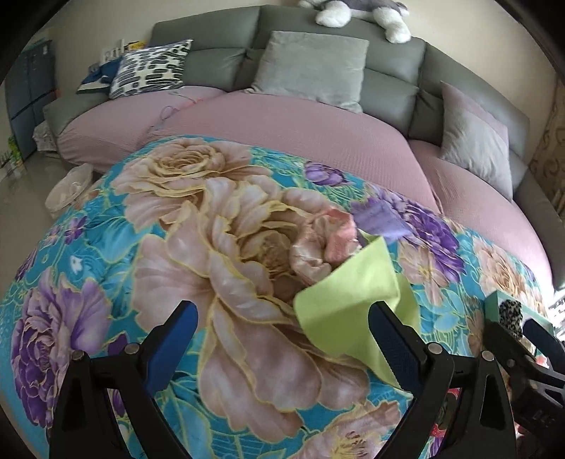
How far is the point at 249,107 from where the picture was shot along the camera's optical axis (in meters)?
0.501

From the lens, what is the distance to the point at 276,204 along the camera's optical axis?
0.261 meters

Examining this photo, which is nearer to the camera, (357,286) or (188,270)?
(357,286)

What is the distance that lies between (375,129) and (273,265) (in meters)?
0.570

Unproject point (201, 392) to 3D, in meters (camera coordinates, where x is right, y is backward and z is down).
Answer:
(-0.062, -0.130, 0.115)

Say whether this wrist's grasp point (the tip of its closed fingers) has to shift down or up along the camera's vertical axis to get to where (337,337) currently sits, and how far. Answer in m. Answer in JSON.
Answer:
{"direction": "down", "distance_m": 0.035}

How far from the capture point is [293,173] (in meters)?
0.308

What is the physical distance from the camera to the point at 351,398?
0.454 feet

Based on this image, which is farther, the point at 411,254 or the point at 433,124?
the point at 433,124

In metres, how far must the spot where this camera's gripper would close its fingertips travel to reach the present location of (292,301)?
0.061

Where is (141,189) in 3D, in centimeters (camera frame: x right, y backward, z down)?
(-18.8, -24.2, -7.2)

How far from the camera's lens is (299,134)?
41.5cm

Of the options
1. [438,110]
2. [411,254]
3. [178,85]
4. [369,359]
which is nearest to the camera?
[369,359]

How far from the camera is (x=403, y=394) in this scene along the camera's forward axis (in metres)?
0.138

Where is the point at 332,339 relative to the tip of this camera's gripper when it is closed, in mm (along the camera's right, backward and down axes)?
(37, -14, 36)

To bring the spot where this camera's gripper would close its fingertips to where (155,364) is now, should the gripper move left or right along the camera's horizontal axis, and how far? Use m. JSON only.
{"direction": "left", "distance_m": 0.047}

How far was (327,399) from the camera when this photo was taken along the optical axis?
13.8 centimetres

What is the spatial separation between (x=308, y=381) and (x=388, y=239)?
18.2cm

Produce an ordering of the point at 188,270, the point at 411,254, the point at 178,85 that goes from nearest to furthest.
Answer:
the point at 188,270 < the point at 411,254 < the point at 178,85

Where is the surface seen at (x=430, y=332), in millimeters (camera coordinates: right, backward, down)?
(160, -177, 96)

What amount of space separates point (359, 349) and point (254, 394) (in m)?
0.089

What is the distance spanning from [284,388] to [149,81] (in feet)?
3.654

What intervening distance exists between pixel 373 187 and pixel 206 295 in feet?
0.974

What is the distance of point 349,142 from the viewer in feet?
1.406

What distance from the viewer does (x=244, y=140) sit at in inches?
14.80

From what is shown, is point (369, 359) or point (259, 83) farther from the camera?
point (259, 83)

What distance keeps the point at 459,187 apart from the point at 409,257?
0.410 m
